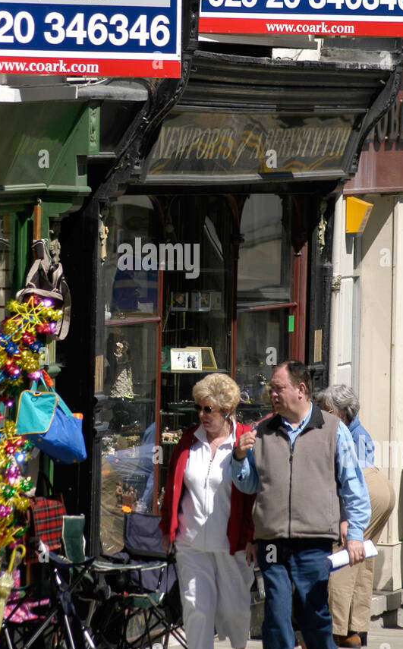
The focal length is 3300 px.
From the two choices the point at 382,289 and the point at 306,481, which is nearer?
the point at 306,481

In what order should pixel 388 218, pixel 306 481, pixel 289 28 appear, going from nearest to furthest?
pixel 306 481 → pixel 289 28 → pixel 388 218

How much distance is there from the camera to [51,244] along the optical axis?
875 inches

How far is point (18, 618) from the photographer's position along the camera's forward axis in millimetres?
20849

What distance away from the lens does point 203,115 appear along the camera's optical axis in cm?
2454

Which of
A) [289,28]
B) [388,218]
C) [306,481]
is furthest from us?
[388,218]

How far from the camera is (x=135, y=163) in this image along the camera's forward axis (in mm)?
23252

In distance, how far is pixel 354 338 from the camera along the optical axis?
30820 mm

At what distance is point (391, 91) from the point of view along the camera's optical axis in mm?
28022

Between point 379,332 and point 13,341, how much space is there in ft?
34.5

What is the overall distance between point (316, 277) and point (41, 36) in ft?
29.1

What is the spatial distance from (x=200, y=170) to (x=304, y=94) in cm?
175

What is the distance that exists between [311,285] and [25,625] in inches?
321

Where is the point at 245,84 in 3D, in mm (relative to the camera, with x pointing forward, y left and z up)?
(25037, -334, 1821)

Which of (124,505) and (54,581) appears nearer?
(54,581)

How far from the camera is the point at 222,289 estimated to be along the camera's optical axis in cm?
2691

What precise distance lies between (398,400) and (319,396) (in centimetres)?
720

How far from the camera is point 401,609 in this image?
100ft

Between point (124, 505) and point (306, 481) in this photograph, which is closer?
point (306, 481)

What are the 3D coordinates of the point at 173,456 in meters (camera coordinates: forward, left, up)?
(19.77, 0.17, -0.79)

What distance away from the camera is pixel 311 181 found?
1095 inches

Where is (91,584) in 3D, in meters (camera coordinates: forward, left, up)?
(20.35, 0.68, -1.60)

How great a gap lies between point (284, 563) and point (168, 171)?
647 cm
